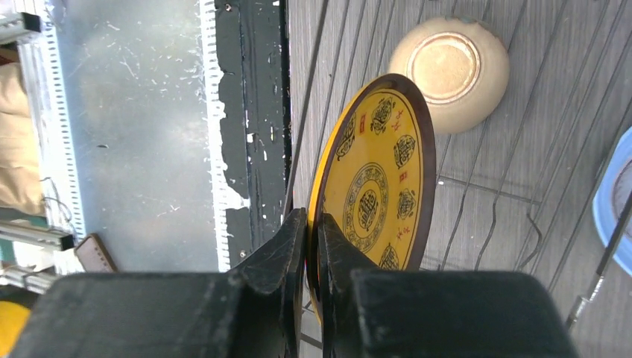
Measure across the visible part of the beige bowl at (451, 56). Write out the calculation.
Physical span: about 9.9 cm
Opposite edges: (421, 24), (489, 113)
Span in pixels = sqrt((489 - 421)^2 + (113 - 24)^2) = 112 px
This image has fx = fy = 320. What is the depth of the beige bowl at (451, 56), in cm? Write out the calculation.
Depth = focal length * physical span / span in pixels = 320 * 9.9 / 112 = 28.3 cm
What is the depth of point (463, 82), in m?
0.27
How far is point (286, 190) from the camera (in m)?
0.45
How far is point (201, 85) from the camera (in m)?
0.47
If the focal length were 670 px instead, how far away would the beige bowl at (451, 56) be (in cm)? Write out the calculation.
Depth = focal length * physical span / span in pixels = 670 * 9.9 / 112 = 59.2 cm
